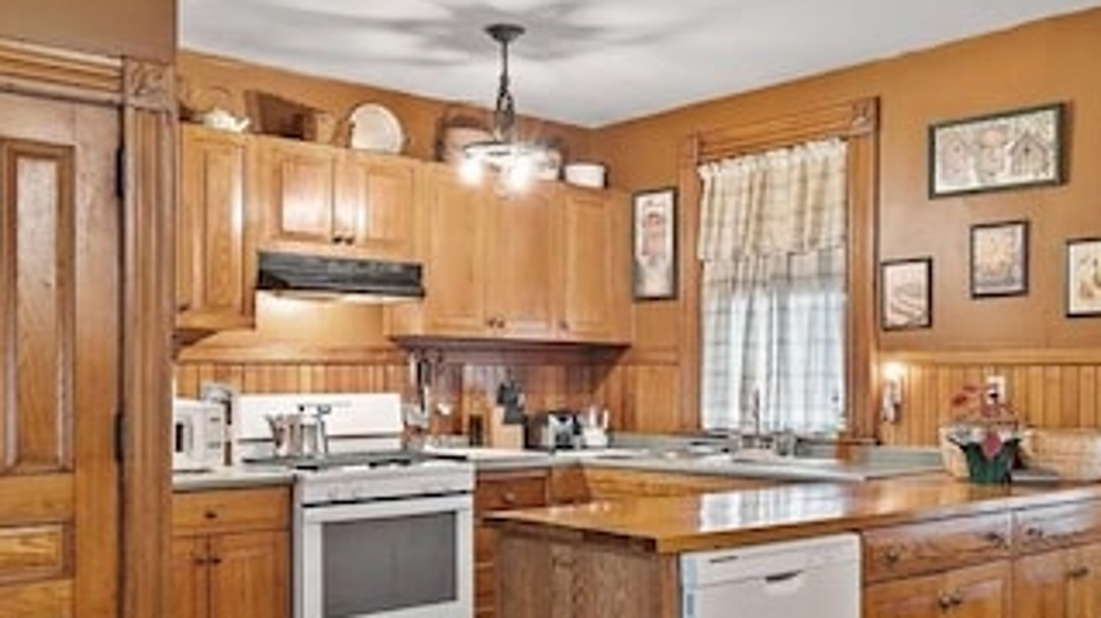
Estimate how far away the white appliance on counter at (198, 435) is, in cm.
469.9
